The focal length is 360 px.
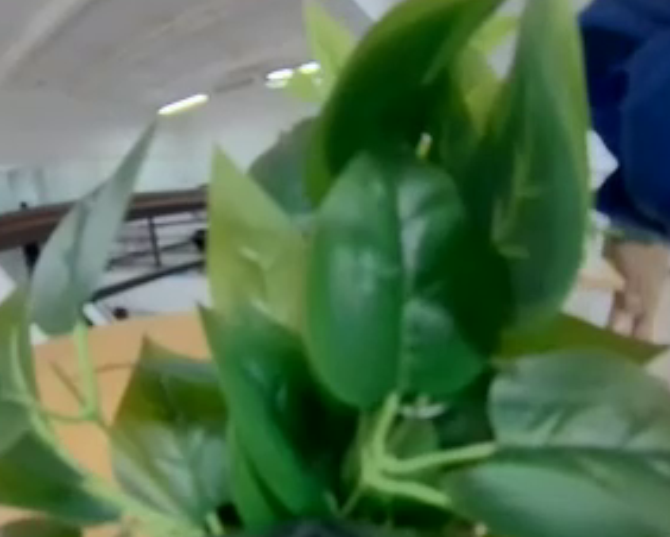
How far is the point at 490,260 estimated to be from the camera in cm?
9.6

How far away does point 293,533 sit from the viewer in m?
0.07

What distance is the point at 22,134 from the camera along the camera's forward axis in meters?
3.97

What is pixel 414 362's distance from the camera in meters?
0.10
